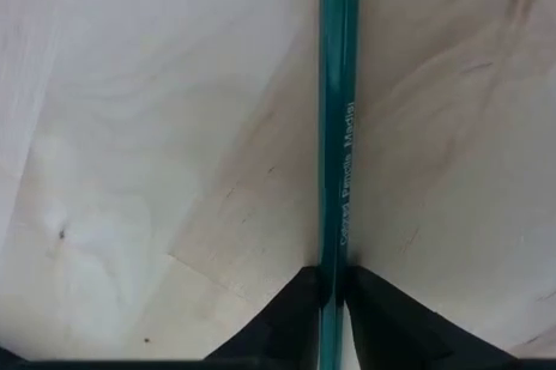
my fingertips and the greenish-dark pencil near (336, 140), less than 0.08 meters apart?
Yes

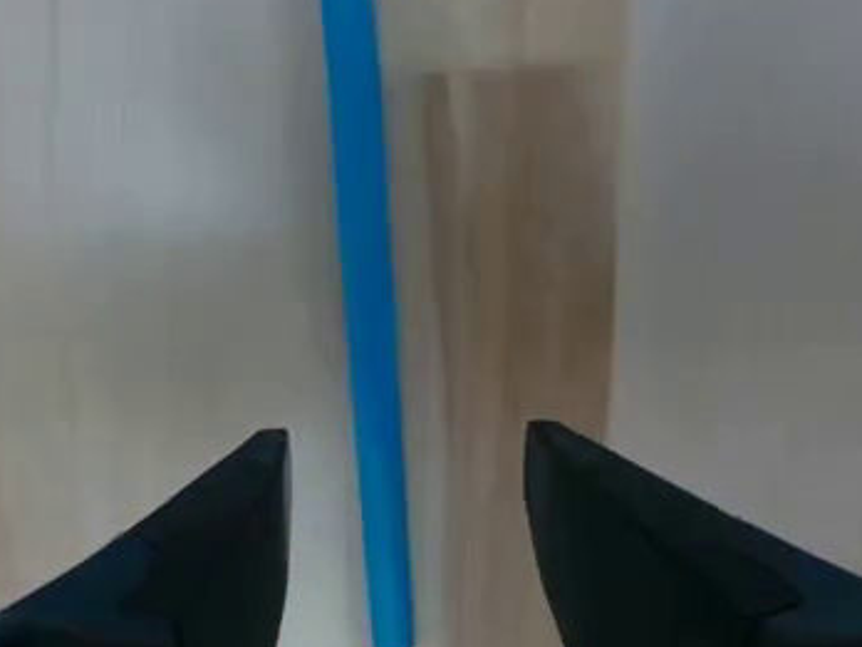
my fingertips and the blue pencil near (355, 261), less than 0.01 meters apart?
No

